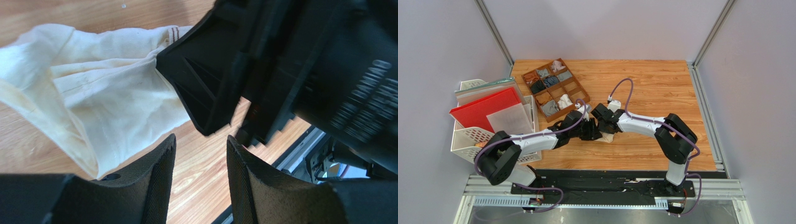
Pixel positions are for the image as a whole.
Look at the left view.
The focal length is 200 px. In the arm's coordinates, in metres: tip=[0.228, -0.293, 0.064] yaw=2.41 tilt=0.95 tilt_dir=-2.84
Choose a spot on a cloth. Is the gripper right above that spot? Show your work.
Cloth: pixel (102, 93)
Spot straight below the gripper: (170, 129)
Offset right in the picture ≈ -0.058 m
Offset up in the picture ≈ 0.033 m
Picture right, in the arm's axes = (cos(yaw), sin(yaw)) = (cos(2.41), sin(2.41)) = (-0.744, 0.668)
Picture up, in the arm's axes = (-sin(yaw), cos(yaw)) = (-0.668, -0.744)
Move = offset right · picture right + offset up · picture up = -0.058 · (-0.744, 0.668) + 0.033 · (-0.668, -0.744) = (0.021, -0.063) m
New position = tip + move = (0.228, -0.293) + (0.021, -0.063) = (0.249, -0.356) m
Length of the move = √(0.021² + (-0.063)²) = 0.066 m
Lined up (within 0.02 m)? 0.066 ≥ 0.02, so no
